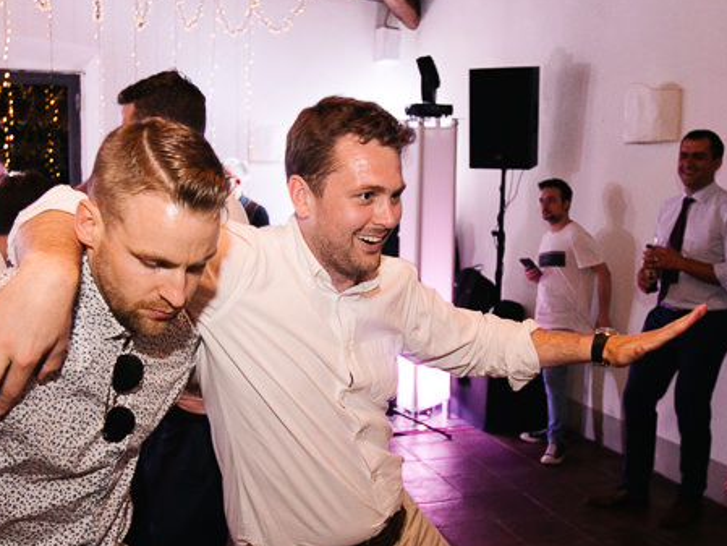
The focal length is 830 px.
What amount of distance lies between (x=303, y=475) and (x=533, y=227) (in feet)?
18.3

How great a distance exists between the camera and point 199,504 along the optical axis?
233 cm

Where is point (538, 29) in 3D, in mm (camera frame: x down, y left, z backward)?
(-1946, -1406, -7017)

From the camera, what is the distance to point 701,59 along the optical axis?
17.2 ft

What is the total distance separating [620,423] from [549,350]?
13.2 feet

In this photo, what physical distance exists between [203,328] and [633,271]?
15.2 feet

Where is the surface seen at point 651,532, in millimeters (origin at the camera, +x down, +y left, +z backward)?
(1360, -1506, -4324)

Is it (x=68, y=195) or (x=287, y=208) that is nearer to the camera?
(x=68, y=195)

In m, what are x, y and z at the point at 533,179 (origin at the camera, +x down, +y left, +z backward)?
(-0.76, -1.41, -7.09)

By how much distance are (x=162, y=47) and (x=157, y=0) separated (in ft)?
1.52

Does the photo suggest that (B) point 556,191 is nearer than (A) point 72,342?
No

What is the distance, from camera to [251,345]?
172 cm

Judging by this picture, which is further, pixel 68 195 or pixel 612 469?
pixel 612 469

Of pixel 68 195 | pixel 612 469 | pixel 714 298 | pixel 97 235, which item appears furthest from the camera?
pixel 612 469

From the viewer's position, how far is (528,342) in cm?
210

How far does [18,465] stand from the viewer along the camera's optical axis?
1374mm

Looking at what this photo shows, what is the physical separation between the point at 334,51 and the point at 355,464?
828 cm

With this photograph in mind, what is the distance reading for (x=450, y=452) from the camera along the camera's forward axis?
5.66 meters

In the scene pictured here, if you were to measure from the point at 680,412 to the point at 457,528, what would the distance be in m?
1.37

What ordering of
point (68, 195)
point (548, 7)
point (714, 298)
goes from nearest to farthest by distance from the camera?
point (68, 195) → point (714, 298) → point (548, 7)

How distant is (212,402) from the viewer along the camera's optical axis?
1796 mm

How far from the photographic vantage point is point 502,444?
590 centimetres

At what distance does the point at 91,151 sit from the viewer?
8.59 meters
